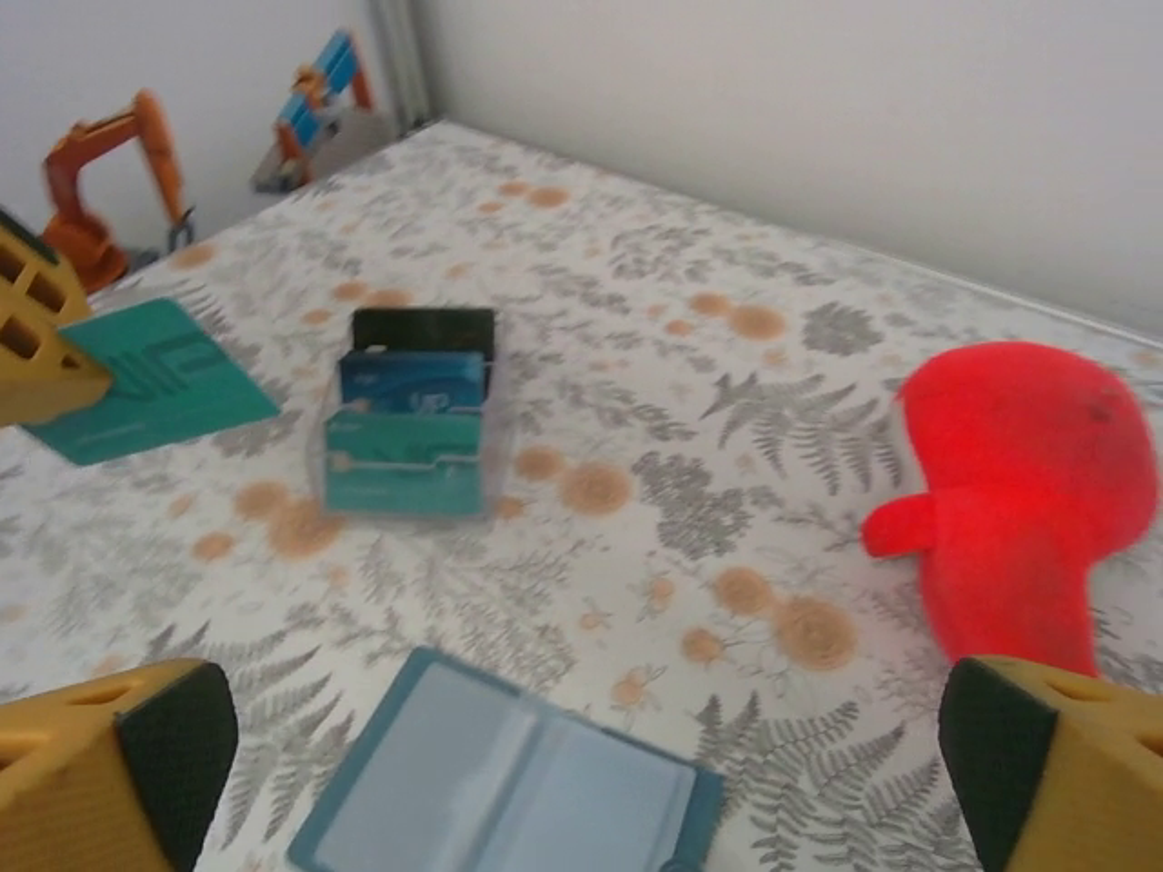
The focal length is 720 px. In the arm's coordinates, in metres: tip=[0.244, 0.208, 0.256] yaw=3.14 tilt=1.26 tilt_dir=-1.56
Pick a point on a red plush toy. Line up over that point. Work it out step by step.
Red plush toy: pixel (1031, 440)
Spot straight below the gripper: below the image
Gap right in the image ≈ 0.196 m
Gap up in the image ≈ 0.187 m
Image right, in the arm's axes = (cos(yaw), sin(yaw)) = (cos(3.14), sin(3.14)) = (-1.000, 0.002)
Image up, in the arm's axes = (-sin(yaw), cos(yaw)) = (-0.002, -1.000)
Move = gap right * image right + gap up * image up = 0.196 * (-1.000, 0.002) + 0.187 * (-0.002, -1.000) = (-0.196, -0.187) m
Target = tip + move = (0.244, 0.208) + (-0.196, -0.187) = (0.048, 0.021) m
Distance to move = sqrt((-0.196)^2 + (-0.187)^2) = 0.271 m
Lined up before the move (within 0.02 m)? 0.271 >= 0.02, so no
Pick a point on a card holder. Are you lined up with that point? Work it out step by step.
Card holder: pixel (469, 776)
Spot straight below the gripper: below the image
Gap right in the image ≈ -0.067 m
Gap up in the image ≈ 0.077 m
Image right, in the arm's axes = (cos(yaw), sin(yaw)) = (cos(3.14), sin(3.14)) = (-1.000, 0.002)
Image up, in the arm's axes = (-sin(yaw), cos(yaw)) = (-0.002, -1.000)
Move = gap right * image right + gap up * image up = -0.067 * (-1.000, 0.002) + 0.077 * (-0.002, -1.000) = (0.067, -0.077) m
Target = tip + move = (0.244, 0.208) + (0.067, -0.077) = (0.311, 0.131) m
Distance to move = sqrt(0.067^2 + (-0.077)^2) = 0.102 m
Lined up (within 0.02 m)? 0.102 >= 0.02, so no
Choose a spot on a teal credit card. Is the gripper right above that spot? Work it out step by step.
Teal credit card: pixel (178, 389)
Spot straight below the gripper: below the image
Gap right in the image ≈ -0.130 m
Gap up in the image ≈ 0.127 m
Image right, in the arm's axes = (cos(yaw), sin(yaw)) = (cos(3.14), sin(3.14)) = (-1.000, 0.002)
Image up, in the arm's axes = (-sin(yaw), cos(yaw)) = (-0.002, -1.000)
Move = gap right * image right + gap up * image up = -0.130 * (-1.000, 0.002) + 0.127 * (-0.002, -1.000) = (0.130, -0.127) m
Target = tip + move = (0.244, 0.208) + (0.130, -0.127) = (0.374, 0.081) m
Distance to move = sqrt(0.130^2 + (-0.127)^2) = 0.182 m
Lined up (within 0.02 m)? 0.182 >= 0.02, so no
